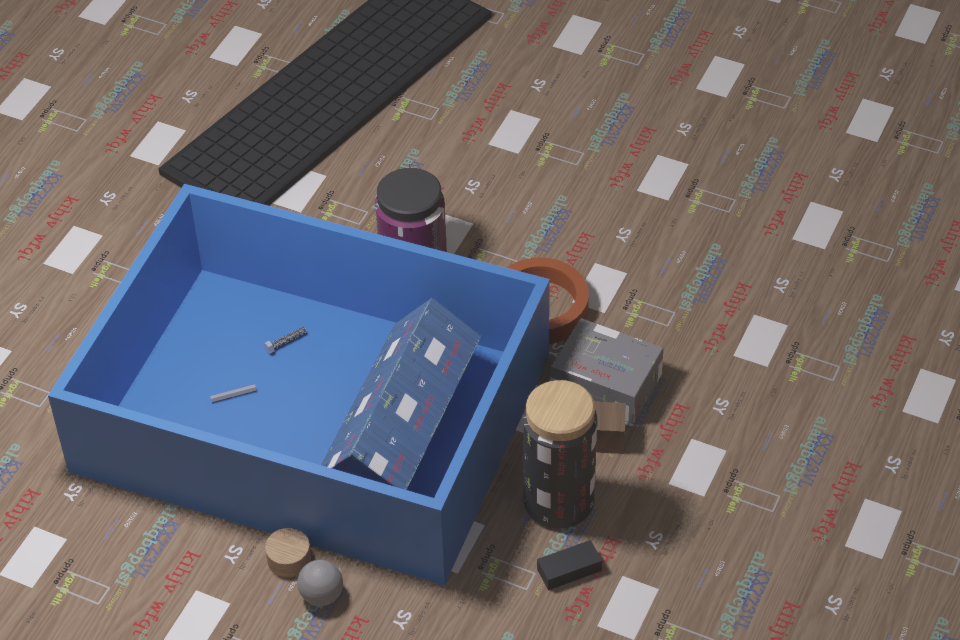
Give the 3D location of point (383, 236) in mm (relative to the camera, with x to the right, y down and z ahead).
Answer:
(-97, -84, 2178)

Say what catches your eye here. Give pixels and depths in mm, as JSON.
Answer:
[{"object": "keyboard", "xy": [323, 97], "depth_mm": 2465}, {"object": "jar", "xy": [559, 454], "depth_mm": 1989}]

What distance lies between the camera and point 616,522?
2.09 m

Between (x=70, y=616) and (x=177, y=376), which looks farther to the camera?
(x=177, y=376)

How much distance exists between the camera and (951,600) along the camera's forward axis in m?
2.02

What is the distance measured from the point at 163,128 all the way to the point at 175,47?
0.14 m

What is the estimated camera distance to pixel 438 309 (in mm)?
2149

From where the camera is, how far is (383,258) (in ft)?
7.18

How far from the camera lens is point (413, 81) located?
249.8 cm

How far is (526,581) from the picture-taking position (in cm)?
204.3

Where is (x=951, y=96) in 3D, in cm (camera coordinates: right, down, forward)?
(54.1, -25.6, 247.4)

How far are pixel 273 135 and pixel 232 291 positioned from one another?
225mm

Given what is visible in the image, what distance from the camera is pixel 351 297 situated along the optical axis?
2.25m

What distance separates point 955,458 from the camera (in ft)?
6.99

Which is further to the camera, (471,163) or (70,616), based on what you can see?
(471,163)

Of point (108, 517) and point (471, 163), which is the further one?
point (471, 163)

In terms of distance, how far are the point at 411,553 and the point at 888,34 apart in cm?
93.9

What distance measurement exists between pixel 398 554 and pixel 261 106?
656 millimetres
